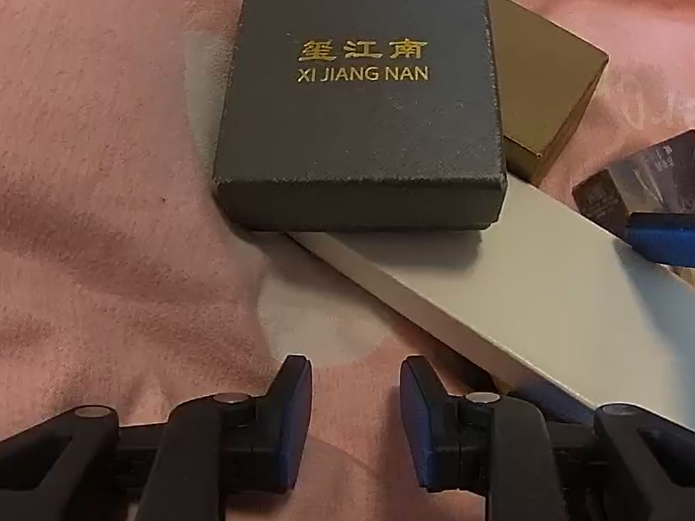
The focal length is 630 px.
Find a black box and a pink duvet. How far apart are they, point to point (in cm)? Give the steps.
Black box: pixel (365, 98), depth ~ 15.4 cm
Pink duvet: pixel (13, 39), depth ~ 10.7 cm
Difference in the image plane ~ 6.9 cm
Depth difference = 15.4 - 10.7 = 4.7 cm
Total distance = sqrt(difference in the image plane**2 + depth difference**2) = sqrt(6.9**2 + 4.7**2) = 8.3 cm
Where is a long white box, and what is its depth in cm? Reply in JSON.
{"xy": [564, 301], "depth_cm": 16.6}
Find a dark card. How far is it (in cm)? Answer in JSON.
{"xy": [657, 187], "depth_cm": 21.1}
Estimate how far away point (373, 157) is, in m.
0.148
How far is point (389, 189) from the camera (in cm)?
14.8
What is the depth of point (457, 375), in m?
0.178
